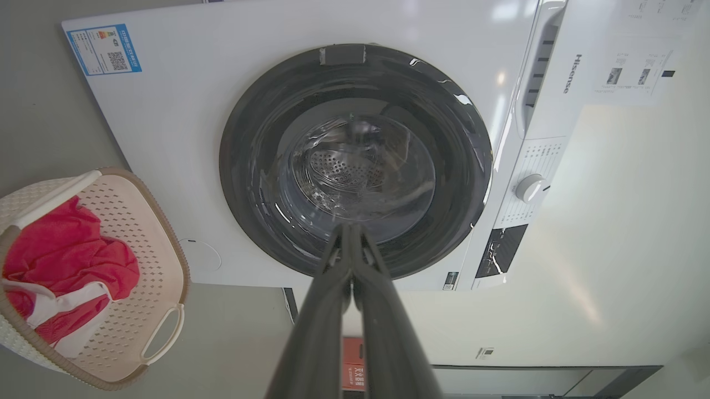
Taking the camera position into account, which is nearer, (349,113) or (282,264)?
(349,113)

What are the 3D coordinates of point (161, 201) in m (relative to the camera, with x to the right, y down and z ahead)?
(-0.402, 0.024, 0.564)

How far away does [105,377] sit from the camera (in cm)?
37.6

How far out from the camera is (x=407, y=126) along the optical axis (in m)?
0.464

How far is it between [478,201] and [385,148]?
0.200 metres

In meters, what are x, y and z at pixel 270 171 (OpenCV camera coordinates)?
(-0.154, -0.036, 0.508)

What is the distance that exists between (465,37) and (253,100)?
324mm

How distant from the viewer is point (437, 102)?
16.42 inches

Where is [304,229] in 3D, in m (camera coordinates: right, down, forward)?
(-0.105, 0.085, 0.587)

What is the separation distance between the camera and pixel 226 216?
57.5 centimetres

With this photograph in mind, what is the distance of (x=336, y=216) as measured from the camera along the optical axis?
1.954ft

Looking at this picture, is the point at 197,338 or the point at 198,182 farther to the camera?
the point at 197,338

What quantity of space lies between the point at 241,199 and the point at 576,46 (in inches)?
23.59

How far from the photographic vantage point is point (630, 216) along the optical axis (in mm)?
940

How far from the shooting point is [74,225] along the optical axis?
1.382ft

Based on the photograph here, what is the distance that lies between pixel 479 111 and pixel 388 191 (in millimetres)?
225

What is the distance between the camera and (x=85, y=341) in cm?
42.5

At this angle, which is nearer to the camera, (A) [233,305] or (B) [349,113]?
(B) [349,113]

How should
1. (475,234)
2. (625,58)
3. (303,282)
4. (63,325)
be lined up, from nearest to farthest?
(63,325) → (625,58) → (475,234) → (303,282)

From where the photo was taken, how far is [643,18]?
0.369 metres

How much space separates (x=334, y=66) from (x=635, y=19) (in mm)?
447

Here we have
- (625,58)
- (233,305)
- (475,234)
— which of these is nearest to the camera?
(625,58)

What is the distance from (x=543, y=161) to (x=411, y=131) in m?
0.241
